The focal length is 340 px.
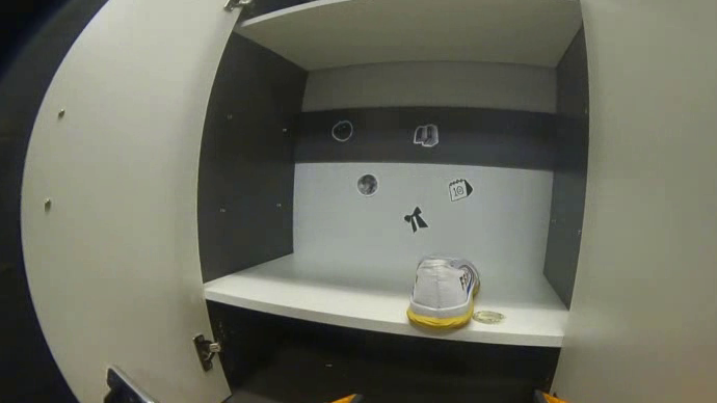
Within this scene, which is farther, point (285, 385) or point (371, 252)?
point (371, 252)

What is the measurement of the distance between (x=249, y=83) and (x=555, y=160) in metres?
0.538

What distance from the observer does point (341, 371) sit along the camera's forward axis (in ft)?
1.665

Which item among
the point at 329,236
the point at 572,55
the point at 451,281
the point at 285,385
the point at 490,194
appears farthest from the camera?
the point at 329,236

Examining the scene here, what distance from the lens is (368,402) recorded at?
41.2 centimetres

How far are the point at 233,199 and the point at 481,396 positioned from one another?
522 millimetres

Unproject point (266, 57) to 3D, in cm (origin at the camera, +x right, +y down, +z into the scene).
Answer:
(-18.2, -29.6, 53.4)

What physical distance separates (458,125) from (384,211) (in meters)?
0.221

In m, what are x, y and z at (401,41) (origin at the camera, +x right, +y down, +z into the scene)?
(0.050, -0.312, 0.503)

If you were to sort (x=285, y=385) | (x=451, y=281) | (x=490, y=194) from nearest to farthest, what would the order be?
(x=451, y=281), (x=285, y=385), (x=490, y=194)

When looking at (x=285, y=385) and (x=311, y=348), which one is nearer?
(x=285, y=385)

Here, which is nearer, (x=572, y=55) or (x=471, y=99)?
(x=572, y=55)

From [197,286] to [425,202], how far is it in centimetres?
40.6

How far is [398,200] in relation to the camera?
1.967 ft

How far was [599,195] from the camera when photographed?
0.225 meters

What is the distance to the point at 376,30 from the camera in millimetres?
472

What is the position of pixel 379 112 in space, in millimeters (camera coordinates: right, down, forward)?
(32, -191, 611)

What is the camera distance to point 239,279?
18.70 inches

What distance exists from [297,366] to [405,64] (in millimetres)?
660

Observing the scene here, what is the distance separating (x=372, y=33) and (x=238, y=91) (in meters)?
0.231

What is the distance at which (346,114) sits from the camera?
634mm

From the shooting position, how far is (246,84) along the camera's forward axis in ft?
1.645

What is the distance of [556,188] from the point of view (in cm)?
47.4
